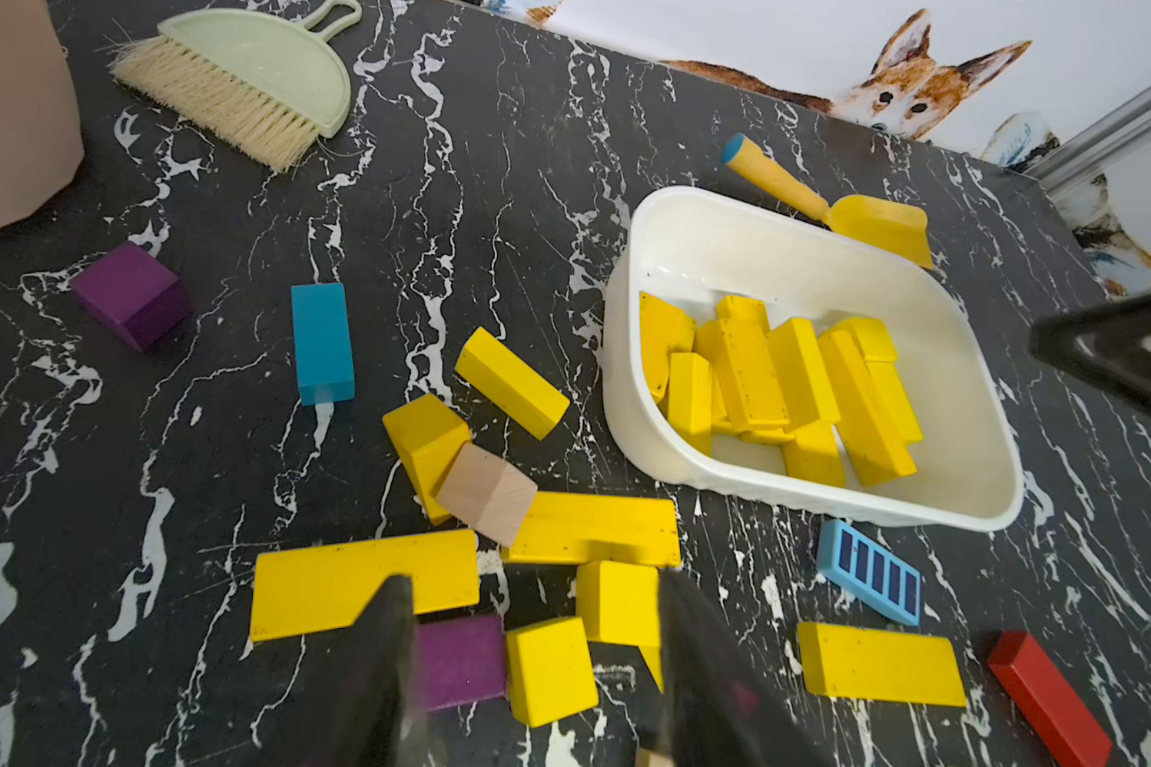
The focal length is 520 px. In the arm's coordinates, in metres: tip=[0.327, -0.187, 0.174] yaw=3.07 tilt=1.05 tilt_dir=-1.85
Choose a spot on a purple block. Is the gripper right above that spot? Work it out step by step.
Purple block: pixel (460, 661)
Going straight down, the gripper lands at: (417, 624)
Gap right in the image ≈ 0.017 m
Gap up in the image ≈ -0.013 m
Image right, in the arm's axes = (cos(yaw), sin(yaw)) = (cos(3.07), sin(3.07)) = (-0.997, 0.072)
Image up, in the arm's axes = (-sin(yaw), cos(yaw)) = (-0.072, -0.997)
Move = gap right * image right + gap up * image up = 0.017 * (-0.997, 0.072) + (-0.013) * (-0.072, -0.997) = (-0.016, 0.014) m
New position = tip + move = (0.327, -0.187) + (-0.016, 0.014) = (0.311, -0.173) m
Distance to move = sqrt((-0.016)^2 + 0.014^2) = 0.021 m
Lined up (within 0.02 m)? 0.021 >= 0.02, so no
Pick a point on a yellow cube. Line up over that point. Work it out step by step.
Yellow cube: pixel (547, 671)
Going straight down, the gripper lands at: (417, 624)
Gap right in the image ≈ 0.049 m
Gap up in the image ≈ -0.016 m
Image right, in the arm's axes = (cos(yaw), sin(yaw)) = (cos(3.07), sin(3.07)) = (-0.997, 0.072)
Image up, in the arm's axes = (-sin(yaw), cos(yaw)) = (-0.072, -0.997)
Move = gap right * image right + gap up * image up = 0.049 * (-0.997, 0.072) + (-0.016) * (-0.072, -0.997) = (-0.048, 0.019) m
New position = tip + move = (0.327, -0.187) + (-0.048, 0.019) = (0.279, -0.168) m
Distance to move = sqrt((-0.048)^2 + 0.019^2) = 0.052 m
Lined up already (within 0.02 m)? 0.052 >= 0.02, so no
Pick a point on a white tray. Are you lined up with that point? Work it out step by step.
White tray: pixel (697, 244)
Going straight down, the gripper lands at: (417, 624)
Gap right in the image ≈ 0.151 m
Gap up in the image ≈ 0.200 m
Image right, in the arm's axes = (cos(yaw), sin(yaw)) = (cos(3.07), sin(3.07)) = (-0.997, 0.072)
Image up, in the arm's axes = (-sin(yaw), cos(yaw)) = (-0.072, -0.997)
Move = gap right * image right + gap up * image up = 0.151 * (-0.997, 0.072) + 0.200 * (-0.072, -0.997) = (-0.165, -0.189) m
New position = tip + move = (0.327, -0.187) + (-0.165, -0.189) = (0.162, -0.376) m
Distance to move = sqrt((-0.165)^2 + (-0.189)^2) = 0.251 m
Lined up (within 0.02 m)? 0.251 >= 0.02, so no
